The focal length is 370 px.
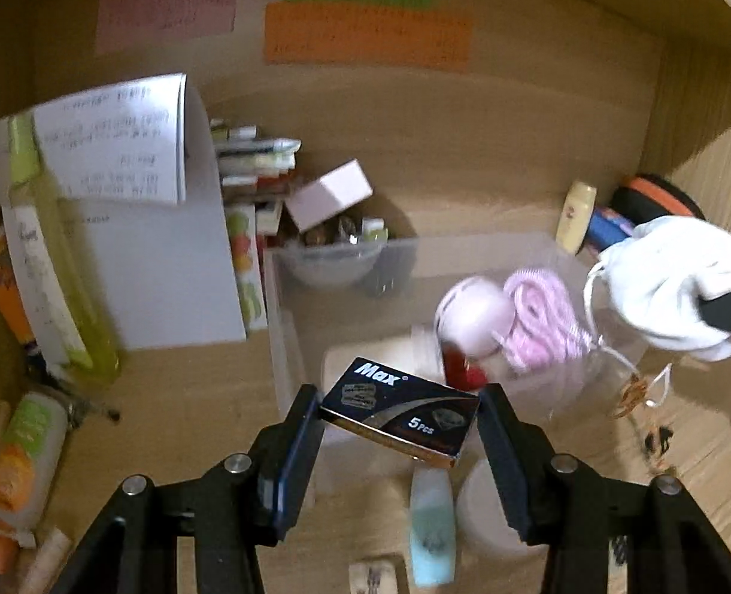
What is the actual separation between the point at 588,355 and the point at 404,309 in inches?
6.98

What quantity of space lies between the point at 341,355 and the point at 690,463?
287 mm

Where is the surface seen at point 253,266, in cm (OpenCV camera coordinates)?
(-8.9, -2.4, 28.4)

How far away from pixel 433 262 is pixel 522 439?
239 millimetres

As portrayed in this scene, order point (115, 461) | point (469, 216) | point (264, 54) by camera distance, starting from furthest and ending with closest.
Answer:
1. point (469, 216)
2. point (264, 54)
3. point (115, 461)

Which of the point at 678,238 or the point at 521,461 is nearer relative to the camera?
the point at 521,461

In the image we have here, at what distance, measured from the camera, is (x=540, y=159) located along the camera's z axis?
0.401 metres

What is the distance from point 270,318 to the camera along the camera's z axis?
20.5 cm

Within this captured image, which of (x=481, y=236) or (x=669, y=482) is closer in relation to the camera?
(x=669, y=482)

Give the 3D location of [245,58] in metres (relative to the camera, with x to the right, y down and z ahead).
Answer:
(-0.118, -0.220, 0.278)

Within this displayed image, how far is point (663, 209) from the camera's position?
13.29 inches

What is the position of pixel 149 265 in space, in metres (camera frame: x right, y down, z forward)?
(-0.165, -0.024, 0.246)

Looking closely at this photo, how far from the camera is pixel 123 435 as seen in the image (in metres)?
0.211

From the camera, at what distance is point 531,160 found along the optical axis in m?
0.399

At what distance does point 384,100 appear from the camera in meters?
0.332

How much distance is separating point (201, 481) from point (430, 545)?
14.2cm

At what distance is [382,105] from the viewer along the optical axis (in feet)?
1.098

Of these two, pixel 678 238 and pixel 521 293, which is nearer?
pixel 678 238

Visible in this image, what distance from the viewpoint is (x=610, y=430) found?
22.3 centimetres

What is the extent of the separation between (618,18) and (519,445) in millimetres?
530

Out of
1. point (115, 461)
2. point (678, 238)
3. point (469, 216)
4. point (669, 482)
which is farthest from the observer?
point (469, 216)

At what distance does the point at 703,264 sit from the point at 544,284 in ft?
0.515

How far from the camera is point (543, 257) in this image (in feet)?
1.059
